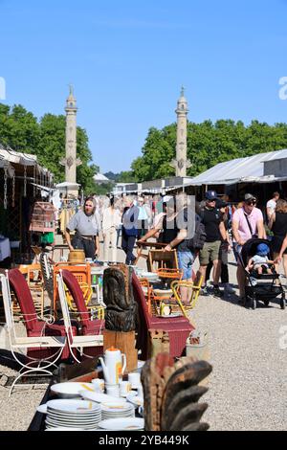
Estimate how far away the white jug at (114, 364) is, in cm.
429.7
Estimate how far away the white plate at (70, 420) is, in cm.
366.9
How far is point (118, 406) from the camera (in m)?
3.873
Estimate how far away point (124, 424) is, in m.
3.627
